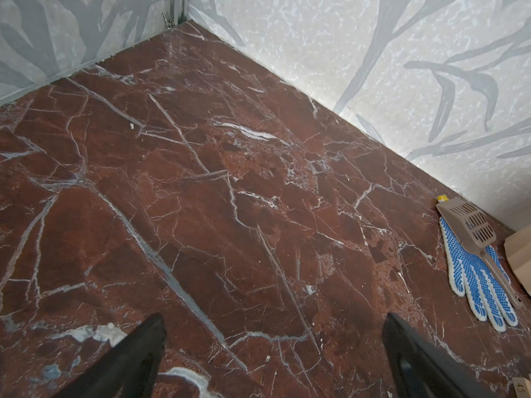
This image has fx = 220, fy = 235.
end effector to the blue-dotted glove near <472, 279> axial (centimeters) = 21
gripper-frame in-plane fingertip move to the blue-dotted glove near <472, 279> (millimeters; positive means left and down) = [-331, 189]
